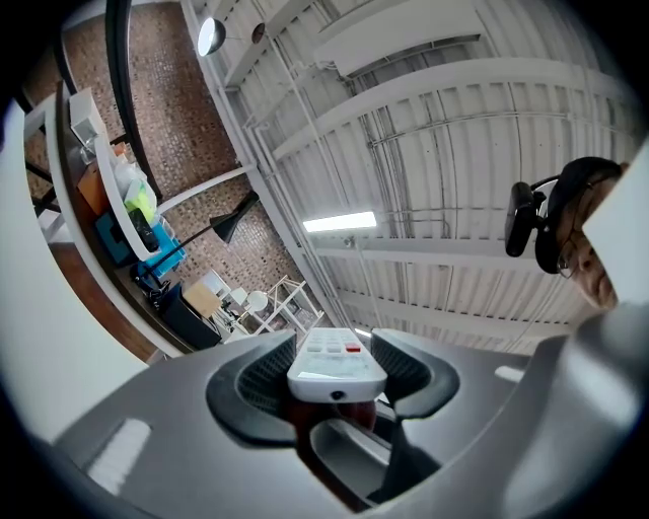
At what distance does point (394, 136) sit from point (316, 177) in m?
1.36

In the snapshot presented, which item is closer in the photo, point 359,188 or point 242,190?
point 359,188

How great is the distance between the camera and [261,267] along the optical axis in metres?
2.68

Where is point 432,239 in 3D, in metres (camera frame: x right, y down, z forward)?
(1.431, -0.224, 1.883)

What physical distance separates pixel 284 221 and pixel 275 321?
6.613 ft

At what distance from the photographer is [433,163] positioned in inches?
54.11

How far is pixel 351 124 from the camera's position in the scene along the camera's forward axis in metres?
1.57

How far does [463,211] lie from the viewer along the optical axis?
1462 millimetres

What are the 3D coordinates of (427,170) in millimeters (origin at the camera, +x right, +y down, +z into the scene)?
(1138, -984, 1462)

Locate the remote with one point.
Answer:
[335, 370]

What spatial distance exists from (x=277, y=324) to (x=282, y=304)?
0.89 metres

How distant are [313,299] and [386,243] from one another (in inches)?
92.71

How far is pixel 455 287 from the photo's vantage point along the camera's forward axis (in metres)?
2.07

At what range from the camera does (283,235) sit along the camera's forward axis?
3.00 meters

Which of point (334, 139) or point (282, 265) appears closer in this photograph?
point (334, 139)

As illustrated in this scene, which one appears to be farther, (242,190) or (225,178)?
(242,190)

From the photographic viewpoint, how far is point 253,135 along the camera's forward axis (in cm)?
198.4

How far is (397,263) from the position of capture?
2521 millimetres
